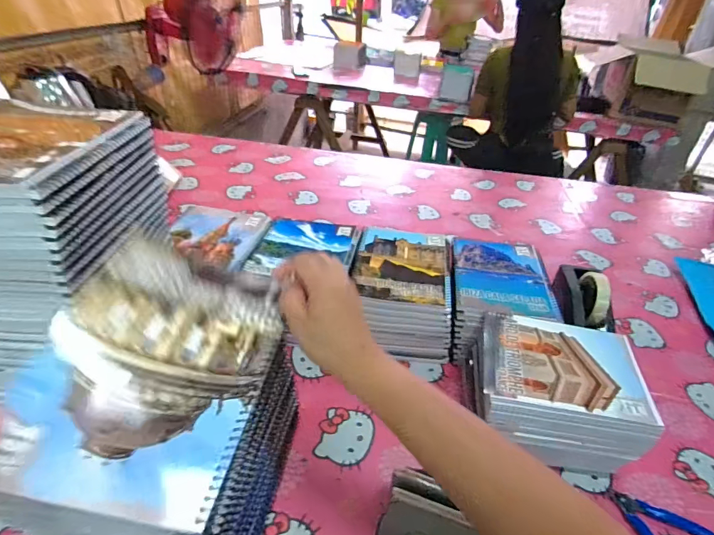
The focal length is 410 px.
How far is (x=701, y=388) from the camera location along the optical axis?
24.26 inches

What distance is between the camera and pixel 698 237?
105.0cm

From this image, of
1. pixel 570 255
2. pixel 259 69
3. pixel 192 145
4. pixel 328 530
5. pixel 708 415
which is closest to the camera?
pixel 328 530

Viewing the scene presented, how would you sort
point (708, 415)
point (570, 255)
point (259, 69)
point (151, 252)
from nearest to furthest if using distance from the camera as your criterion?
1. point (151, 252)
2. point (708, 415)
3. point (570, 255)
4. point (259, 69)

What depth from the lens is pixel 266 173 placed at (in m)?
1.201

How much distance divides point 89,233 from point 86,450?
0.706ft

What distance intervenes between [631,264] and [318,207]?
2.513ft

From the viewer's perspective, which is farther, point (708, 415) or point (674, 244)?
point (674, 244)

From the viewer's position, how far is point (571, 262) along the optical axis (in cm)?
90.6

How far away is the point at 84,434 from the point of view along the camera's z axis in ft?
0.930

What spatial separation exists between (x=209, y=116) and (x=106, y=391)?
2.298m

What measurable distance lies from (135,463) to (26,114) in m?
0.392

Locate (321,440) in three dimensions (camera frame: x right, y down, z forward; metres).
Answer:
(-0.044, 0.228, 0.549)

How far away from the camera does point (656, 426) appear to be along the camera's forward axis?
43.8 cm

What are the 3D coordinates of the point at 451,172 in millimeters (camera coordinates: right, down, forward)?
(297, -296, 1255)

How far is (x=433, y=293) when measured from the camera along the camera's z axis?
1.984ft

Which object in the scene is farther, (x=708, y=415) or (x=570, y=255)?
(x=570, y=255)

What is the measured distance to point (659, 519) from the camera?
18.23 inches

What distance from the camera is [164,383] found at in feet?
1.029

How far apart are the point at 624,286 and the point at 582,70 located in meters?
1.926

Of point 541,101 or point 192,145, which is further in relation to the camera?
point 541,101

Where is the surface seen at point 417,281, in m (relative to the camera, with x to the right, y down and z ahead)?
(0.097, 0.022, 0.632)

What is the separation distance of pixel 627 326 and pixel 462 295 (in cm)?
38.3
